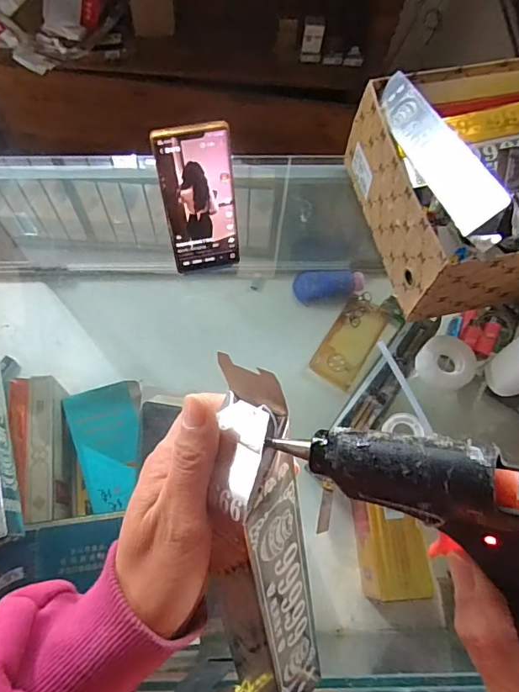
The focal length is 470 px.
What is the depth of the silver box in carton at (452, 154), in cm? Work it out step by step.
Edge pixels: (386, 82), (490, 220)
Actual size parallel to the image plane ≈ 16.4 cm
Size in the image = √((490 - 386)² + (220 - 82)²) = 173 px
Depth = focal length × actual size / size in the image = 470 × 16.4 / 173 = 44.6 cm
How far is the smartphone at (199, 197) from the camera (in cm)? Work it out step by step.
Edge pixels: (187, 125), (213, 266)
Actual size parallel to the image plane ≈ 15.0 cm
Size in the image = √((213 - 187)² + (266 - 125)²) = 143 px
Depth = focal length × actual size / size in the image = 470 × 15.0 / 143 = 49.3 cm
